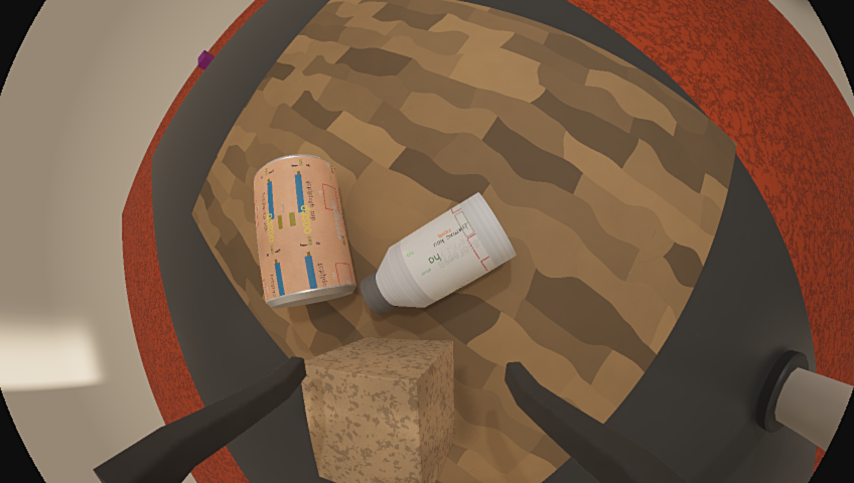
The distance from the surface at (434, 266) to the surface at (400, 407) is 8.3 cm.
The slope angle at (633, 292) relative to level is 0 degrees.
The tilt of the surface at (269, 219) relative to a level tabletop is 2 degrees.
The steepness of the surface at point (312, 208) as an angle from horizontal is 57 degrees.
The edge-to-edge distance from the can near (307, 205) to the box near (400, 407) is 3.8 cm.
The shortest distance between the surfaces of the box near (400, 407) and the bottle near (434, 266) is 2.3 cm.
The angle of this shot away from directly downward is 18 degrees.
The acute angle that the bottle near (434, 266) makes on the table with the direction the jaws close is 29 degrees.
